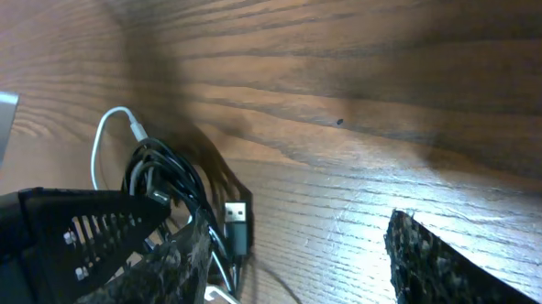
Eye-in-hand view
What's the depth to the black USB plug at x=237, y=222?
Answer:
0.175 metres.
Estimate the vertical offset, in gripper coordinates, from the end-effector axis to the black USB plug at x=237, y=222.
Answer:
The gripper should go 0.047 metres down.
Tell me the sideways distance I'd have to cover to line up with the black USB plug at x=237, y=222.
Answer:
From here, 0.032 metres to the left.
